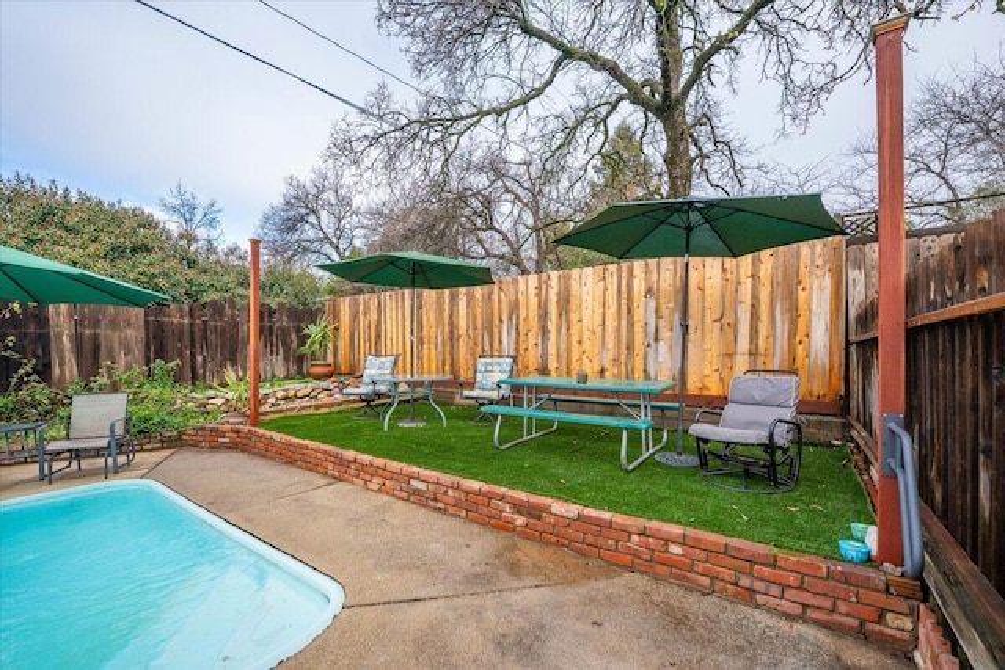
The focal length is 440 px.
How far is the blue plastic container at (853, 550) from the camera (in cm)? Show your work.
Edges: (837, 551), (870, 551)
Physical size ≈ 14.8 cm
Size in pixels = 870 − 837 = 33 px
Distance from the camera = focal length × physical size / size in pixels = 440 × 14.8 / 33 = 197.3 cm
